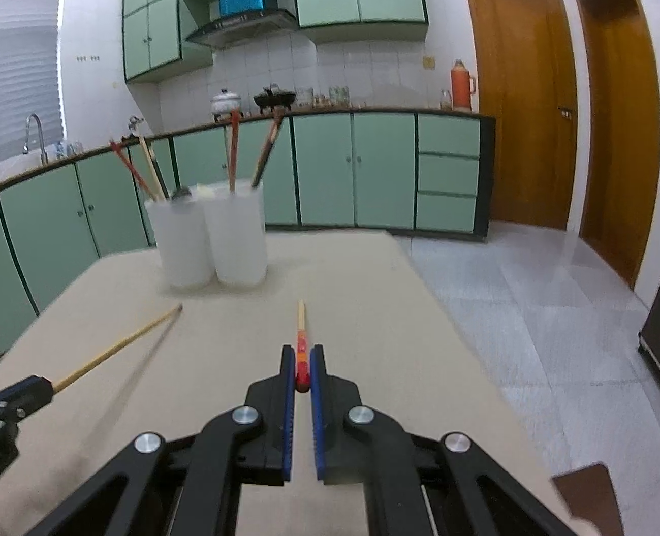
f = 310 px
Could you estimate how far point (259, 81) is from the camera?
About 2113 millimetres.
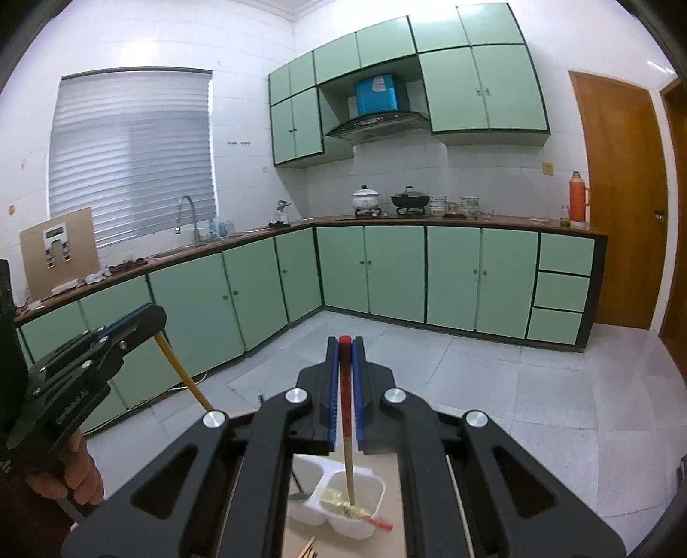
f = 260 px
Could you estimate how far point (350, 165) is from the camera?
About 2362 millimetres.
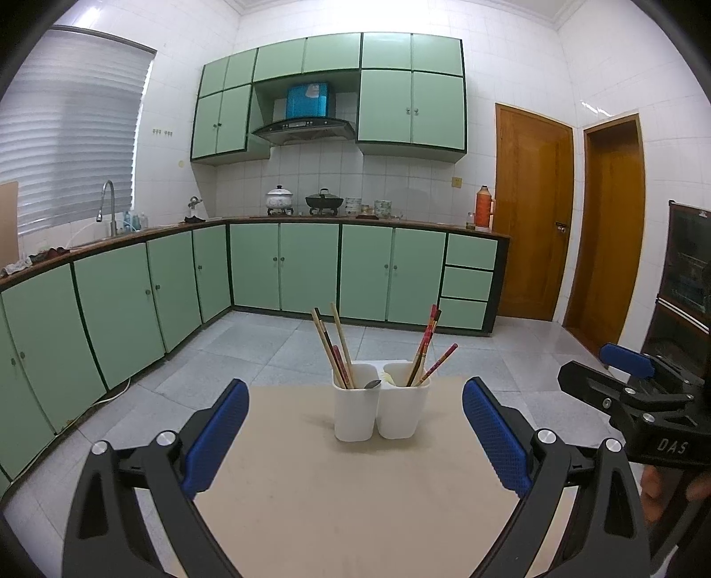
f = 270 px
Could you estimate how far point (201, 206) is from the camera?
About 2199 millimetres.
